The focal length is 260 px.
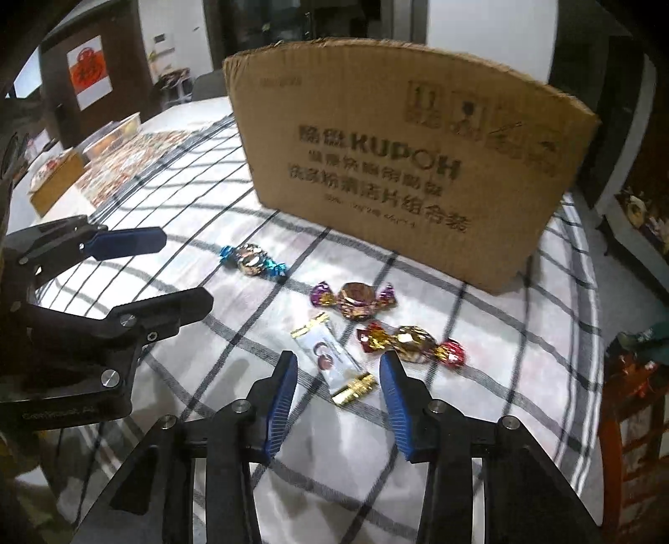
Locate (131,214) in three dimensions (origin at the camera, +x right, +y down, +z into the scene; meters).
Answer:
(-0.293, -0.105, 0.267)

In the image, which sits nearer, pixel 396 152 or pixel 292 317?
pixel 396 152

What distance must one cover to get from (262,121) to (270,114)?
0.01 meters

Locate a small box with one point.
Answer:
(63,180)

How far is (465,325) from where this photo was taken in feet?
0.54

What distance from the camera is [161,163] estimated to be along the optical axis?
0.35 m

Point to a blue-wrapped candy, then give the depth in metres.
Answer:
(253, 260), 0.185 metres

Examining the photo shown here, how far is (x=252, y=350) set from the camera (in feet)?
0.52

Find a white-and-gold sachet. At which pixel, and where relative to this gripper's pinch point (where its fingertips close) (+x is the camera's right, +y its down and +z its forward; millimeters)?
(335,360), offset (-3, 5, 15)

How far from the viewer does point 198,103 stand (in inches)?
26.86

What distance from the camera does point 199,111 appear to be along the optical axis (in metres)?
0.58

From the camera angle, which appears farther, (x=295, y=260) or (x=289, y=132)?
(x=295, y=260)

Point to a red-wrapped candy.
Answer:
(412, 342)

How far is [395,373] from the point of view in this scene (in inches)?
3.96

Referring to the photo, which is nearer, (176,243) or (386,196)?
(386,196)

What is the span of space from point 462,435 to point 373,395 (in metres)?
0.08

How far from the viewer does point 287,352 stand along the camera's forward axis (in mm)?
119

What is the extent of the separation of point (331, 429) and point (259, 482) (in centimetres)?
5.5

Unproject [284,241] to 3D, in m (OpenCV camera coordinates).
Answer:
(-0.046, -0.040, 0.213)

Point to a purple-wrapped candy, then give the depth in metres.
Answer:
(356,300), 0.160 metres

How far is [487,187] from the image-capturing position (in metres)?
0.11

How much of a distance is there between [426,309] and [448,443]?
0.394 feet
